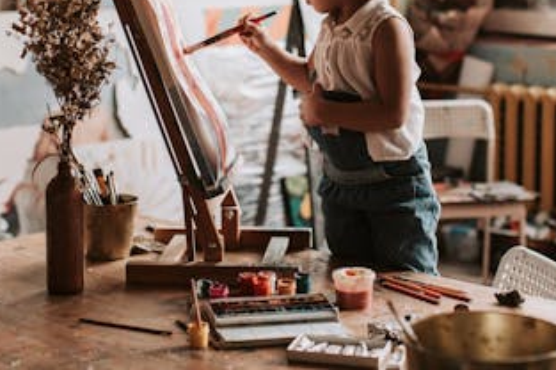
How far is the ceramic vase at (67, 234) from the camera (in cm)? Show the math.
Edge pixels: (65, 158), (64, 295)
Actual size across the view ≈ 27.9 cm
Size in pixels = √((65 - 64)² + (295 - 158)²) = 137 px
Focal length ≈ 1250 px
Distance = focal length × actual size / size in pixels = 1250 × 27.9 / 137 = 254.6 cm
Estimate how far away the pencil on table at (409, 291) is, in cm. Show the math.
Edge pixels: (379, 281), (440, 302)
Actual size across the view ≈ 12.9 cm
Size in pixels = √((440 - 379)² + (302 - 281)²) = 65 px
Distance = focal length × actual size / size in pixels = 1250 × 12.9 / 65 = 248.1 cm
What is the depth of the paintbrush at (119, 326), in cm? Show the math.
Edge pixels: (78, 319), (172, 334)
Actual size across the view ≈ 17.7 cm
Size in pixels = √((172 - 78)² + (334 - 319)²) = 95 px
Distance = focal length × actual size / size in pixels = 1250 × 17.7 / 95 = 232.9 cm
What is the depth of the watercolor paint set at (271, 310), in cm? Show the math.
Edge pixels: (204, 313), (335, 305)
Actual size across the view ≈ 24.6 cm
Size in pixels = √((335 - 204)² + (313 - 305)²) = 131 px
Distance = focal length × actual size / size in pixels = 1250 × 24.6 / 131 = 234.7 cm
